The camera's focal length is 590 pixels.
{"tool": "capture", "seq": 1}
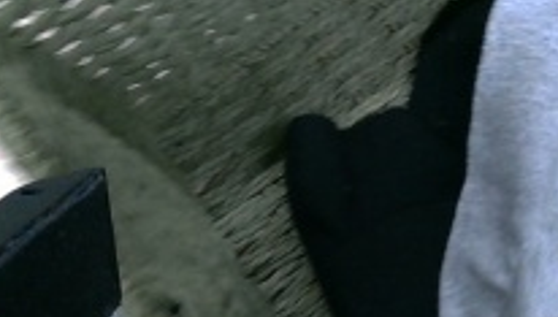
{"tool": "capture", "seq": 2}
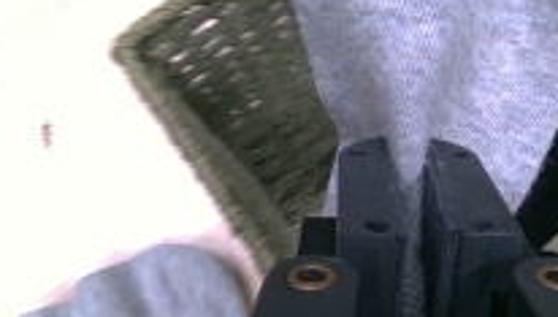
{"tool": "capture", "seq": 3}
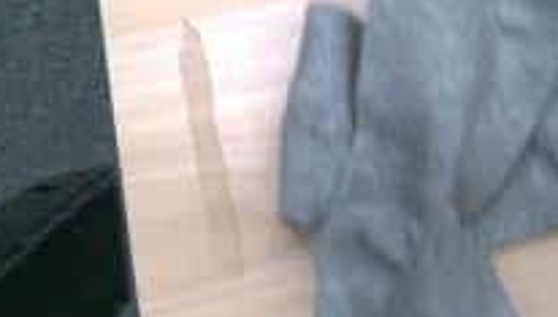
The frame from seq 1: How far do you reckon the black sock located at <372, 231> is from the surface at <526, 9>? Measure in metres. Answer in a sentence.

The surface at <526, 9> lies at a distance from the black sock located at <372, 231> of about 0.088 m.

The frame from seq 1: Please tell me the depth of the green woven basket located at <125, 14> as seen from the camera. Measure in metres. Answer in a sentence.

The depth of the green woven basket located at <125, 14> is 0.176 m.

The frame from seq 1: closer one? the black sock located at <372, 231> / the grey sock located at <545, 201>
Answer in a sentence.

Of the two, the black sock located at <372, 231> and the grey sock located at <545, 201>, the one nearest the camera is the grey sock.

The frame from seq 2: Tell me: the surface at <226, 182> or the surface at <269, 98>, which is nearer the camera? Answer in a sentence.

Comparing the surface at <226, 182> and the surface at <269, 98>, the smaller distance from the camera belongs to the surface at <226, 182>.

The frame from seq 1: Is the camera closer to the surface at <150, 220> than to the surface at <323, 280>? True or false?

True

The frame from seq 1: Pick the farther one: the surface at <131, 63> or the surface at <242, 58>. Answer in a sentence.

When the surface at <131, 63> and the surface at <242, 58> are compared by camera distance, the farther is the surface at <242, 58>.

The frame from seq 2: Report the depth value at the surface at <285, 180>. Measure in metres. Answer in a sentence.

The distance from the camera to the surface at <285, 180> is 0.281 m.

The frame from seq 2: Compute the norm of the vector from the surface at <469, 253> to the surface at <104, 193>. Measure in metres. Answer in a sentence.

From the surface at <469, 253> to the surface at <104, 193> it is 0.254 m.

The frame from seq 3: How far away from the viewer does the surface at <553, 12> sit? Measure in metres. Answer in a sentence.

The surface at <553, 12> appears at a camera distance of 0.177 m.

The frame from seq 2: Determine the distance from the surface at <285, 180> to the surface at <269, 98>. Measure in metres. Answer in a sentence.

Taking depth into account, the surface at <285, 180> and the surface at <269, 98> are 0.041 m apart.

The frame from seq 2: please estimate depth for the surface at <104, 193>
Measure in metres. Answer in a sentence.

Seen from the camera, the surface at <104, 193> lies at a depth of 0.307 m.

